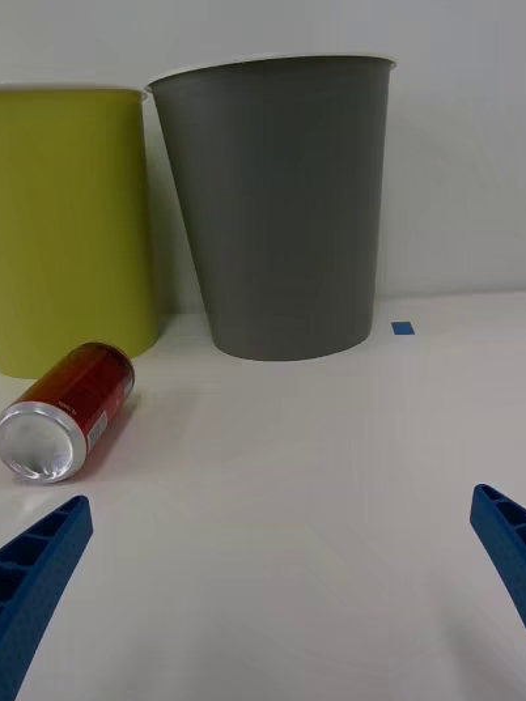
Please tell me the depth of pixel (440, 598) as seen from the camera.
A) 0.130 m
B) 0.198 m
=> B
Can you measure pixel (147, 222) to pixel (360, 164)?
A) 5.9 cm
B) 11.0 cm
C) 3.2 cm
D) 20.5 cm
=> D
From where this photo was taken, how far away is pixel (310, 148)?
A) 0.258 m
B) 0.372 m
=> B
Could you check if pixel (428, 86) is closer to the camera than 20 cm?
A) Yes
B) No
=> B
